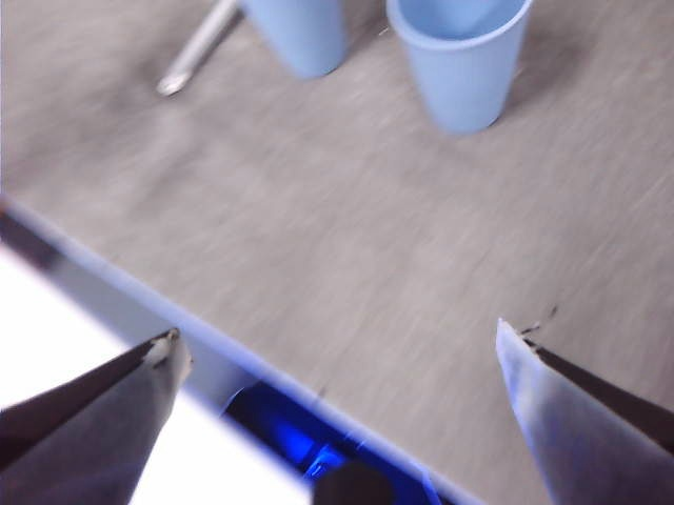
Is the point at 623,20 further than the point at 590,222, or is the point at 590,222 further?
the point at 623,20

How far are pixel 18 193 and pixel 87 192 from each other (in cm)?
8.3

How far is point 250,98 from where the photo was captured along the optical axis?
0.43 metres

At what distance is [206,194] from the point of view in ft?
1.33

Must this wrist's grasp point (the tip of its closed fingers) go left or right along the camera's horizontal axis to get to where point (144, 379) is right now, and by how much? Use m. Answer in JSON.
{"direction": "left", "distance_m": 0.038}

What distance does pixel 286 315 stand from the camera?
0.35m

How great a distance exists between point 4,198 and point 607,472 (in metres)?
0.55

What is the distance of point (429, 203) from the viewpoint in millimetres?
352

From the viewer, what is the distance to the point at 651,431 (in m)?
0.06

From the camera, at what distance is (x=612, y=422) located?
0.07 meters

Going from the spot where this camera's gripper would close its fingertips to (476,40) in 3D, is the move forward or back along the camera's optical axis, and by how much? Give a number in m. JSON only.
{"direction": "forward", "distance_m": 0.123}

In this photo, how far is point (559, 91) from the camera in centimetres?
35.4

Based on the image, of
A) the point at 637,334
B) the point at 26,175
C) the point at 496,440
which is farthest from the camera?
the point at 26,175

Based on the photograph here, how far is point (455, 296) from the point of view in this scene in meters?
0.32

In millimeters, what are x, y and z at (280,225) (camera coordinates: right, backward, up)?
(-52, -378, 20)

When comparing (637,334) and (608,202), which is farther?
(608,202)

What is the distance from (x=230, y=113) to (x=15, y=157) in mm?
237

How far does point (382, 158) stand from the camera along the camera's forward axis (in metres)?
0.38

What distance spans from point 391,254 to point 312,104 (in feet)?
0.51

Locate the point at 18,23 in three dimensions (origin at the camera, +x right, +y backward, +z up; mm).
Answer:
(-389, -562, 271)

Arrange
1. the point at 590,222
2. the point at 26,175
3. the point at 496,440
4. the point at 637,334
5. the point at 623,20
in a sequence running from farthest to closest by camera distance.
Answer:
the point at 26,175 > the point at 623,20 > the point at 590,222 > the point at 637,334 > the point at 496,440

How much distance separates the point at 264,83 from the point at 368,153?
12.8cm

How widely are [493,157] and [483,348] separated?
141 millimetres

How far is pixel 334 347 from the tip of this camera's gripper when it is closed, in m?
0.20

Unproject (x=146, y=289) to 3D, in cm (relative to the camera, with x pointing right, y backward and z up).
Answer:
(-16.2, -38.9, -3.2)

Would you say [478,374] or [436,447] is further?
[436,447]

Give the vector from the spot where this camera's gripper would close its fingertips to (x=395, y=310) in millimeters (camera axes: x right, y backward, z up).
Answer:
(35, -198, -16)
